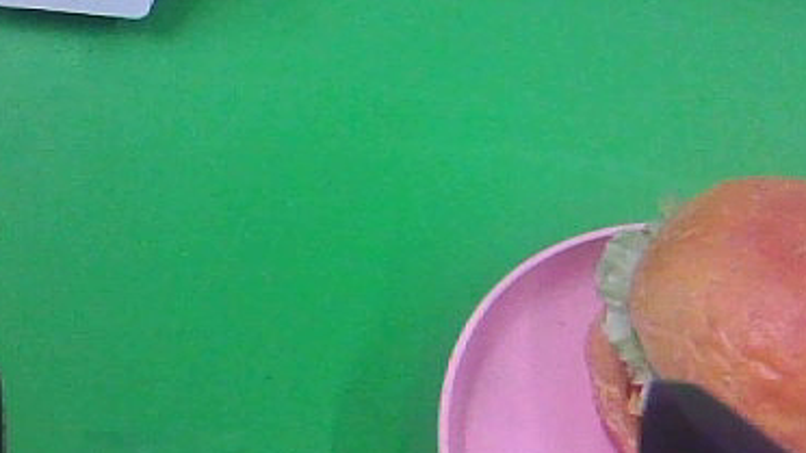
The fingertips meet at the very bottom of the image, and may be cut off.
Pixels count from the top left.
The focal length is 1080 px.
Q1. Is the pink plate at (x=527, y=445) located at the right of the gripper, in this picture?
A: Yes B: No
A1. A: Yes

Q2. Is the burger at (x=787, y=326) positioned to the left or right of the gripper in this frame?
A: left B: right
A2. B: right

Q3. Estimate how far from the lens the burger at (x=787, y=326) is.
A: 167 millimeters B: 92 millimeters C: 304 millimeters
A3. C: 304 millimeters

